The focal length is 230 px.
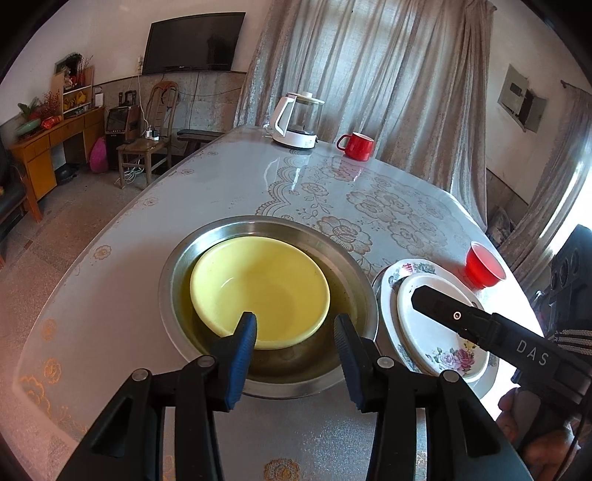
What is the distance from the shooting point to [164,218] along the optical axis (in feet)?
0.906

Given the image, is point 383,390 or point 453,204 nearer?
point 383,390

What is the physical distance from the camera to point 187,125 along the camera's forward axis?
1733 millimetres

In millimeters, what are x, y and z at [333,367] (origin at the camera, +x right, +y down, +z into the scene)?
(27, 73, 137)

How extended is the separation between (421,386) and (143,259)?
27.2cm

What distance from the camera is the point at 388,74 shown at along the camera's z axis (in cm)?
122.2

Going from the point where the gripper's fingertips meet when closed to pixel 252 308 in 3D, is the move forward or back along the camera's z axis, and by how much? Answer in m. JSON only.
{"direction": "forward", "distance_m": 0.076}

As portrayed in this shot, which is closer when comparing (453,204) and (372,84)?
(453,204)

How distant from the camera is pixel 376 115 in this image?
1.503 meters

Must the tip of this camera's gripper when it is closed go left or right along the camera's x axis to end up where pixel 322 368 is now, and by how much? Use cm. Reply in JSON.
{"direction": "right", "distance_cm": 2.1}

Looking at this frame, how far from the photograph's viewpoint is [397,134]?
5.113 feet

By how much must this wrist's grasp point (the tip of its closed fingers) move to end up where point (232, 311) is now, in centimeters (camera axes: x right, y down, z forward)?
(-5.6, 1.4, 6.8)

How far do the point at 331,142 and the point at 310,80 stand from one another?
566mm

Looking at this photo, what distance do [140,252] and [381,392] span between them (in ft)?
0.884

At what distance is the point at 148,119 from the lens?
157.2 centimetres

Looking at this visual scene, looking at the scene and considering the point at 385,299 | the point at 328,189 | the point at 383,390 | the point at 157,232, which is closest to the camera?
the point at 383,390

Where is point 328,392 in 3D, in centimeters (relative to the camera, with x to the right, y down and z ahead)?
(2.9, 11.4, 16.9)

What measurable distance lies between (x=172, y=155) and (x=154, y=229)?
2.124 m

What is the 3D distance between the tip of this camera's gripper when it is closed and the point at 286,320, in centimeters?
7.7

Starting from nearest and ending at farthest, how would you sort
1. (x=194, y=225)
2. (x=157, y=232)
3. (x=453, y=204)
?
(x=157, y=232)
(x=194, y=225)
(x=453, y=204)

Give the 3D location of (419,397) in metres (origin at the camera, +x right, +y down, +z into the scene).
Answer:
(0.045, 0.050, 0.061)

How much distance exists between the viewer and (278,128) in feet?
1.829

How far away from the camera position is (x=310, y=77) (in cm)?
135.5

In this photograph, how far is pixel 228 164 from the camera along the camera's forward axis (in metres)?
0.443

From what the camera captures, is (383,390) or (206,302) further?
(206,302)

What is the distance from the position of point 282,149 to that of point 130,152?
1703 millimetres
